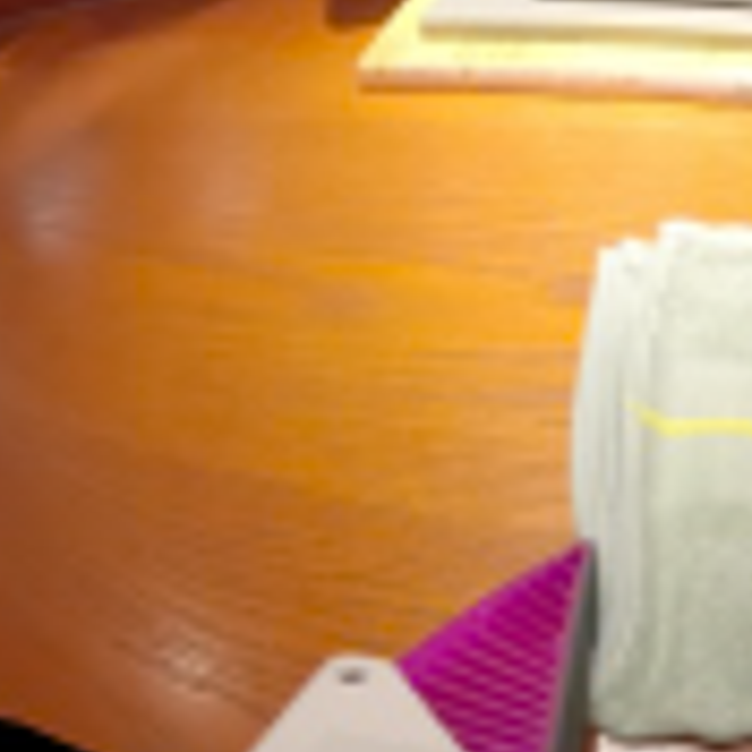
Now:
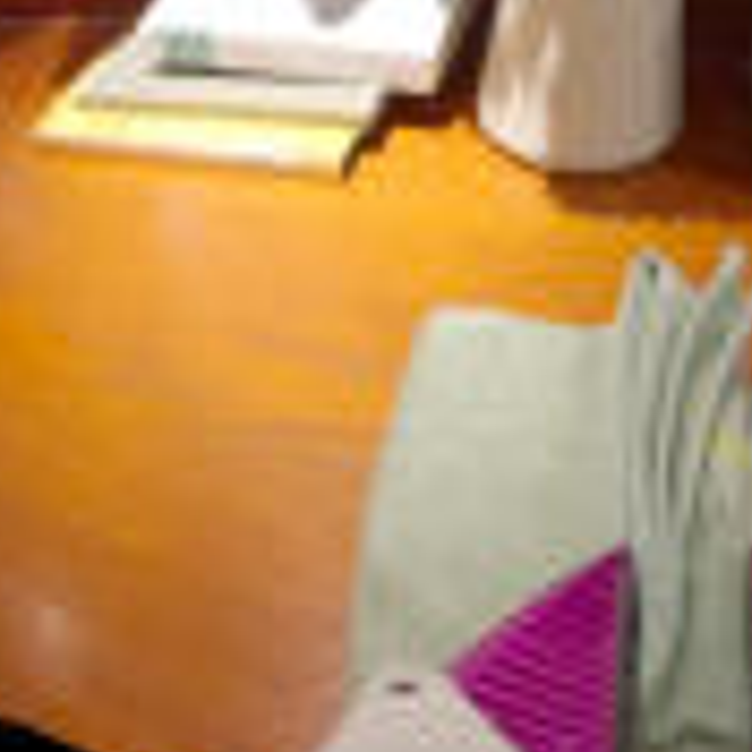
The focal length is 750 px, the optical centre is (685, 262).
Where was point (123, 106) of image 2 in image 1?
[509, 32]
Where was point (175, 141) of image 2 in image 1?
[614, 69]
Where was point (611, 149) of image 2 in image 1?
out of view
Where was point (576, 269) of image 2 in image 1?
out of view
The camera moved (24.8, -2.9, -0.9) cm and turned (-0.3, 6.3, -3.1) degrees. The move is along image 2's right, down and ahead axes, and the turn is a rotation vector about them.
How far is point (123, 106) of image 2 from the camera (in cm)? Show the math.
Same point in image 1: (509, 32)
Lens distortion: too large to triangulate
Depth by eye ≈ 39.1 cm
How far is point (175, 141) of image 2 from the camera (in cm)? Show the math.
Same point in image 1: (614, 69)
Lens distortion: too large to triangulate
Depth by eye ≈ 38.6 cm
